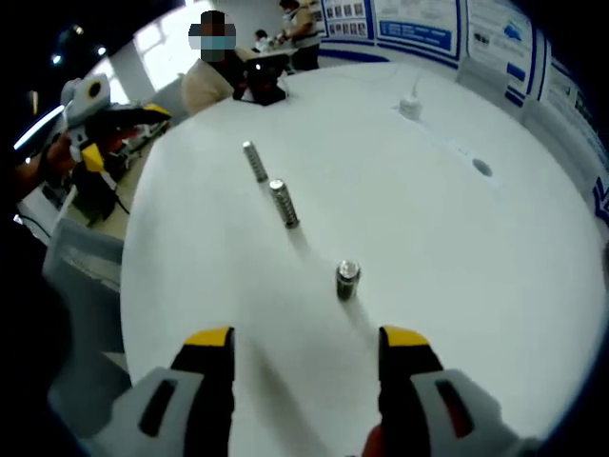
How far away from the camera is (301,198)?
22.5 centimetres

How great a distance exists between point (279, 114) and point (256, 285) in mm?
352

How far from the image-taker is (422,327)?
135mm

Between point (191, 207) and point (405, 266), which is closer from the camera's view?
point (405, 266)

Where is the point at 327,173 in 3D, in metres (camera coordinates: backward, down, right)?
(-0.240, -0.078, 0.025)

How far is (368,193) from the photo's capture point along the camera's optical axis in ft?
0.70

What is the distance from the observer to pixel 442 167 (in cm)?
22.2

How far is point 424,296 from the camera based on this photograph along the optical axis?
148 mm

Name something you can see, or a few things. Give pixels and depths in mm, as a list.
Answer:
- seated person [210,80]: 507 mm

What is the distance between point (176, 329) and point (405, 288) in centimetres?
23.2

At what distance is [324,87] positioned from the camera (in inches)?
16.97

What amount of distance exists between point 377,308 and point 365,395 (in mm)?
75

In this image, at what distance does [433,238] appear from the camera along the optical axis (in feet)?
0.57

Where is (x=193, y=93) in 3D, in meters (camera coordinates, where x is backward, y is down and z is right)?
(-0.547, -0.566, -0.453)

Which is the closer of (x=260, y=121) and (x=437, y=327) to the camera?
(x=437, y=327)

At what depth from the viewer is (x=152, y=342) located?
6.14 inches

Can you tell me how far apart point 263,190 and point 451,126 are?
0.38m

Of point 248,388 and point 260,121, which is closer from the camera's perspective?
point 248,388
